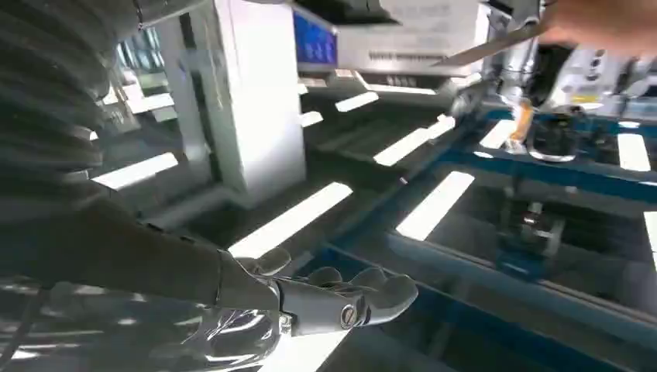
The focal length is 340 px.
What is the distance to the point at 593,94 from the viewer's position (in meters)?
1.523

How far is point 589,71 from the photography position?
4.832 ft

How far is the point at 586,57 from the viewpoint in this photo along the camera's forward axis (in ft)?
4.736

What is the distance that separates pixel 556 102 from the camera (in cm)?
157.5
